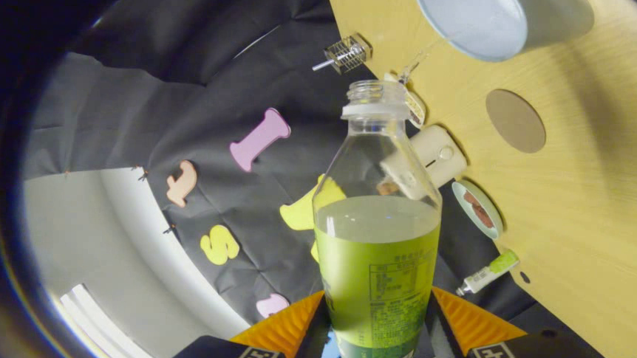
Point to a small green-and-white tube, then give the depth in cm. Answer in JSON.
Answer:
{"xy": [490, 272], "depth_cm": 45.2}

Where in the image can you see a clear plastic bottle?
(377, 241)

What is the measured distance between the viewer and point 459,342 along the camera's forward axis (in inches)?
2.38

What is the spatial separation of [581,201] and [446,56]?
0.323 meters

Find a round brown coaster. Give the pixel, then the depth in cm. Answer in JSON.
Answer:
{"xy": [515, 120], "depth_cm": 23.5}

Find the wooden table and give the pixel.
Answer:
(624, 219)

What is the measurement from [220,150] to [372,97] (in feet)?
3.245

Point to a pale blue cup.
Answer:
(499,8)

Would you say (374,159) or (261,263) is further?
(261,263)

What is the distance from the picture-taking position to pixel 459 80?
31.4 centimetres

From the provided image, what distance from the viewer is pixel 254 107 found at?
901mm

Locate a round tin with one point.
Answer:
(479,210)

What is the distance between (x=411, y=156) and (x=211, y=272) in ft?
4.282

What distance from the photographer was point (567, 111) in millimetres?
123

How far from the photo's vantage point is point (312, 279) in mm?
895

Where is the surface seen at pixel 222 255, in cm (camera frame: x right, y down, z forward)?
(-48.9, 40.5, 103.7)

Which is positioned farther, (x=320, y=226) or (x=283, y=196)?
(x=283, y=196)

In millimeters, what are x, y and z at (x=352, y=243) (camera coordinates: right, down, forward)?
(13, 29, 91)

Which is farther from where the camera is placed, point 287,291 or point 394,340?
point 287,291

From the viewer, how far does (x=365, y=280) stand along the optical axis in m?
0.090

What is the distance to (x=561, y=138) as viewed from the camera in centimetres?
15.5

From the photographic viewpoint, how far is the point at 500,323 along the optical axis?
6.4 centimetres

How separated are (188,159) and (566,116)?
1282 millimetres
